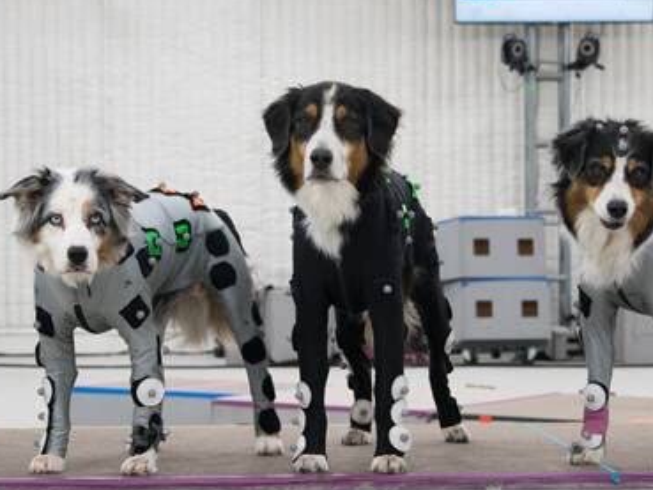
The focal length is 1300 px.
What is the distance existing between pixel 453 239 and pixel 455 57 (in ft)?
7.52

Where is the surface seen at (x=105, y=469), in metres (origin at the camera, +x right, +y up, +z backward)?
(-0.61, -0.62, -3.57)

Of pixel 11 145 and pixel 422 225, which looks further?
pixel 11 145

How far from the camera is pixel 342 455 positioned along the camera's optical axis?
151 inches

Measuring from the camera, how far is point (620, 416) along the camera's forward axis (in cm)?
557

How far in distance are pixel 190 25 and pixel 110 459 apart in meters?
9.17

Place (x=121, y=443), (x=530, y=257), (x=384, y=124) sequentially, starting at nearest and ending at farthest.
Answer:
1. (x=384, y=124)
2. (x=121, y=443)
3. (x=530, y=257)

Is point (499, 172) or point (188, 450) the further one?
point (499, 172)

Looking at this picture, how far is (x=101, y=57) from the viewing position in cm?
1243

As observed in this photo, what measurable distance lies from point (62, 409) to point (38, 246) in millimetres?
470

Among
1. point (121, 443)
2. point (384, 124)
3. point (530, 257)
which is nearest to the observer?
point (384, 124)

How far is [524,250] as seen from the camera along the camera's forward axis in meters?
11.3

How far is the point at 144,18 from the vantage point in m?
12.5

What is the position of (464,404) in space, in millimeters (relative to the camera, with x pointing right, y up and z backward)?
(739, -853, -7002)

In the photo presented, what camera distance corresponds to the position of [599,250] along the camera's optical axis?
3.58 meters

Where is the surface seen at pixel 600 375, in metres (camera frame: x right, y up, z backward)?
(0.76, -0.37, -3.66)

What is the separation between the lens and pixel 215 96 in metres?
12.5

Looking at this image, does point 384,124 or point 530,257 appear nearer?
point 384,124

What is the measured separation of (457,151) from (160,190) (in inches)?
344

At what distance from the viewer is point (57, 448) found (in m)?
3.57

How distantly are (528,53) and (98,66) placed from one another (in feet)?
13.4

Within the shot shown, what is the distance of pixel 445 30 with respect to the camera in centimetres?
1261

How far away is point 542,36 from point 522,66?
48 cm
